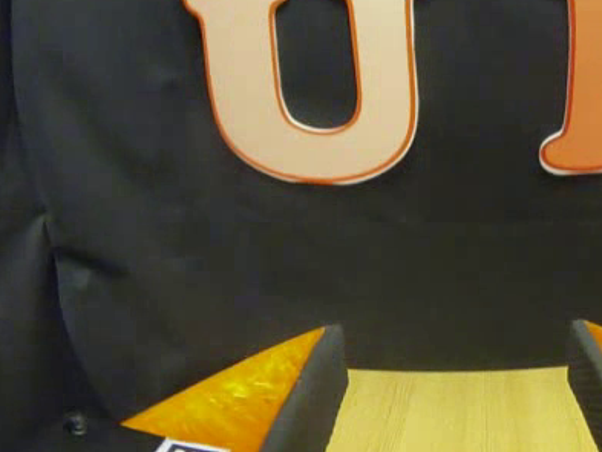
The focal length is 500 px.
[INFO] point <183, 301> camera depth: 77.2 centimeters.
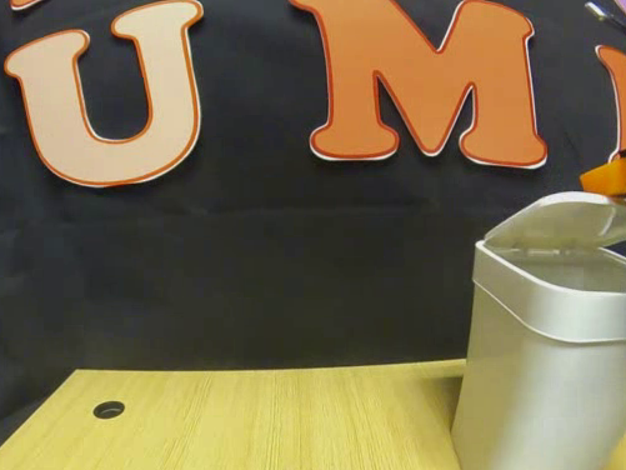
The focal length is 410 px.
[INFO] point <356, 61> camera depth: 49.8 centimeters.
